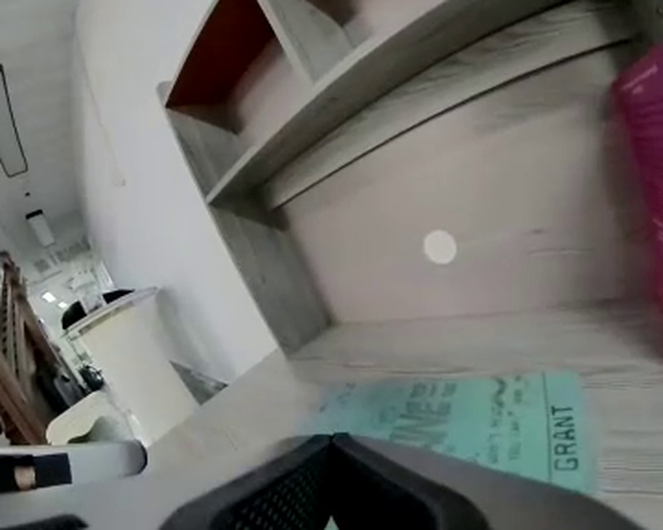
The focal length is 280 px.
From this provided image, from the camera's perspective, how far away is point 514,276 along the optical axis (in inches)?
12.96

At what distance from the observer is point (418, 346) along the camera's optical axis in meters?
0.369

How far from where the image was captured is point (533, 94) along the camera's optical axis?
242mm

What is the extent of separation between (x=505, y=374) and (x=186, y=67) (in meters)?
0.617

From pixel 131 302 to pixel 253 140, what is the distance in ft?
3.239

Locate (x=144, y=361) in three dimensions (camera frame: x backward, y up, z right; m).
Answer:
(-1.057, -0.412, -0.838)

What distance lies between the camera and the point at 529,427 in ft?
0.479

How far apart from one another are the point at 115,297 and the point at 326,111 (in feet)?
4.162

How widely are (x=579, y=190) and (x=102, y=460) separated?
48.2cm

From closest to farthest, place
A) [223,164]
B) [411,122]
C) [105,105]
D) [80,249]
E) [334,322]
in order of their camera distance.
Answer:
[411,122] → [223,164] → [334,322] → [105,105] → [80,249]

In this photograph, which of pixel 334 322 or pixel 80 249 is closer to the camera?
pixel 334 322

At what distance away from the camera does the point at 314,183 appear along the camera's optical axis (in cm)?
47.9

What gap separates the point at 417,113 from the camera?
0.323 meters

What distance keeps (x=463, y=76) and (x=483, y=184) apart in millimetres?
128

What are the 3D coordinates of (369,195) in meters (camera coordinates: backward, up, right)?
(-0.427, 0.107, 0.058)

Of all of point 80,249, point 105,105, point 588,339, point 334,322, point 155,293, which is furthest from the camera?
point 80,249

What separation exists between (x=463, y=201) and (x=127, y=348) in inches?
51.70

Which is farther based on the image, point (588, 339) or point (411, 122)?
point (411, 122)

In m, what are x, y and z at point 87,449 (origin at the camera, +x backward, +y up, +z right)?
(-0.116, -0.110, -0.153)

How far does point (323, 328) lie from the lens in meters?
0.602

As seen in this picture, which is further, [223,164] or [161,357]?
[161,357]

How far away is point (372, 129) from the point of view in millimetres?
366

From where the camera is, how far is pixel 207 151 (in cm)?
50.2
